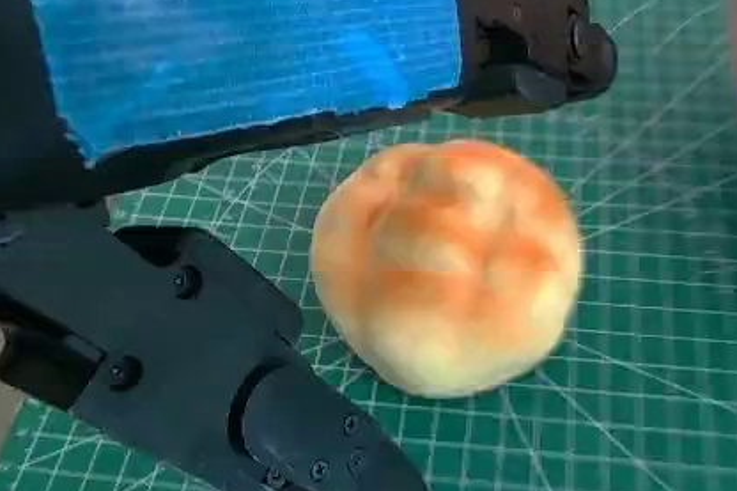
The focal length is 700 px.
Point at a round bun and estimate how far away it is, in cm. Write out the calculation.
Location: (447, 245)
Endpoints: (312, 268), (581, 268)
Apparent size = 581 - 312 = 269 px
Physical size ≈ 7.5 cm
Distance from the camera = focal length * physical size / apparent size = 700 * 7.5 / 269 = 19.5 cm
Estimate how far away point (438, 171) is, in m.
0.192
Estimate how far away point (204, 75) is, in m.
0.062
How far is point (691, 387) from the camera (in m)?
0.201
